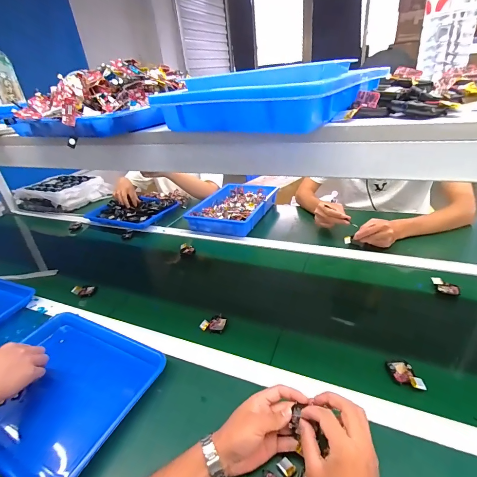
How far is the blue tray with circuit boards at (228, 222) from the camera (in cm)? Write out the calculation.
Endpoints: (183, 216), (277, 188)
Physical size ~ 37.2 cm
Size in pixels = sqrt((277 - 183)**2 + (216 - 188)**2) = 98 px
Focal length ~ 290 px
Distance from the camera = focal length * physical size / size in pixels = 290 * 37.2 / 98 = 110.1 cm
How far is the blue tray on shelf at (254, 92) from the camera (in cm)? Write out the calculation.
Endpoints: (149, 99), (388, 74)
Physical size ~ 27.8 cm
Size in pixels = sqrt((388 - 149)**2 + (99 - 74)**2) = 240 px
Distance from the camera = focal length * physical size / size in pixels = 290 * 27.8 / 240 = 33.6 cm
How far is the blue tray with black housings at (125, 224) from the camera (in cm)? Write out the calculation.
Endpoints: (91, 222), (178, 202)
Physical size ~ 36.8 cm
Size in pixels = sqrt((178 - 91)**2 + (222 - 202)**2) = 89 px
Distance from the camera = focal length * physical size / size in pixels = 290 * 36.8 / 89 = 119.9 cm
